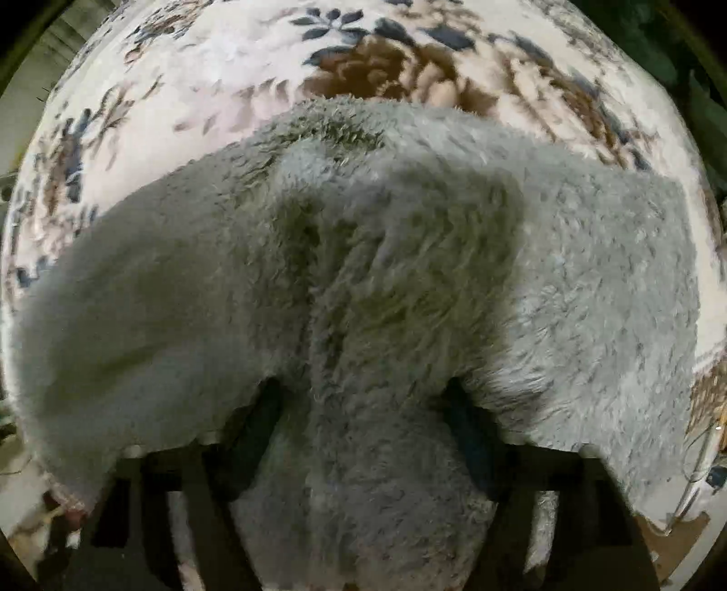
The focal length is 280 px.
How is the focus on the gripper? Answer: Blurry and out of focus
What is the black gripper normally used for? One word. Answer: Grasping
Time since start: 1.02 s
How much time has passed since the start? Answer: 1.02 s have passed since the start.
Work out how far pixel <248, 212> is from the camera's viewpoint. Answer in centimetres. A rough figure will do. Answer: About 11 cm.
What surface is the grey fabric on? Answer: It is lying on a light surface with a floral pattern.
